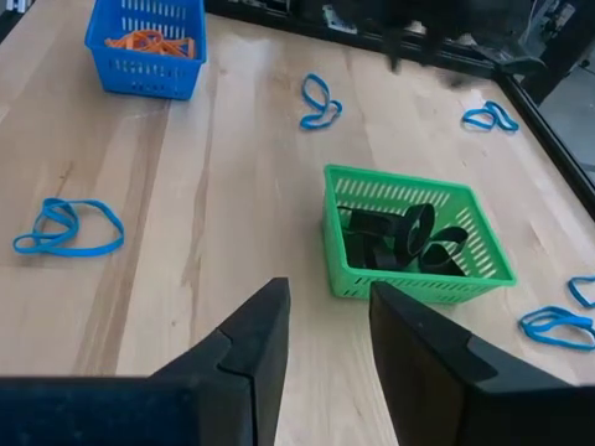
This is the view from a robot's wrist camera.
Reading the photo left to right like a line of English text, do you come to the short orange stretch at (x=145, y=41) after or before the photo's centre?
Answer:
Before
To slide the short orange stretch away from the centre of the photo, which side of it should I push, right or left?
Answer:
Right
